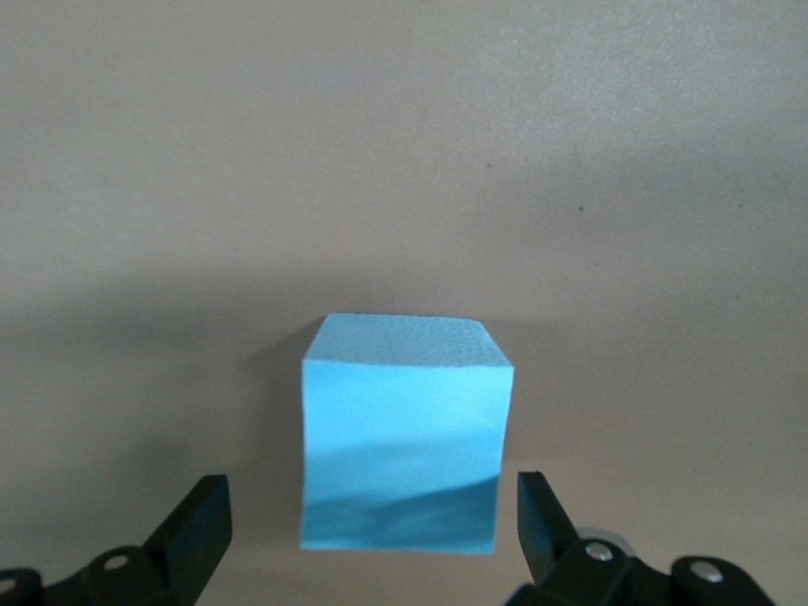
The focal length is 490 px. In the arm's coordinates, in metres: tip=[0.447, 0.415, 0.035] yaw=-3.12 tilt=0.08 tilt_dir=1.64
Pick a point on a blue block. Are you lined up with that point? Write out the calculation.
Blue block: pixel (404, 436)
Where the gripper would land: (374, 482)
Gap right in the picture ≈ 0.010 m
Gap up in the picture ≈ 0.028 m
Picture right, in the arm's axes = (cos(yaw), sin(yaw)) = (cos(-3.12), sin(-3.12)) = (-1.000, -0.022)
Picture up, in the arm's axes = (-sin(yaw), cos(yaw)) = (0.022, -1.000)
Move = gap right * picture right + gap up * picture up = 0.010 * (-1.000, -0.022) + 0.028 * (0.022, -1.000) = (-0.009, -0.028) m
Target = tip + move = (0.447, 0.415) + (-0.009, -0.028) = (0.438, 0.387) m
Length of the move = sqrt((-0.009)^2 + (-0.028)^2) = 0.029 m
Lined up (within 0.02 m)? 0.029 >= 0.02, so no
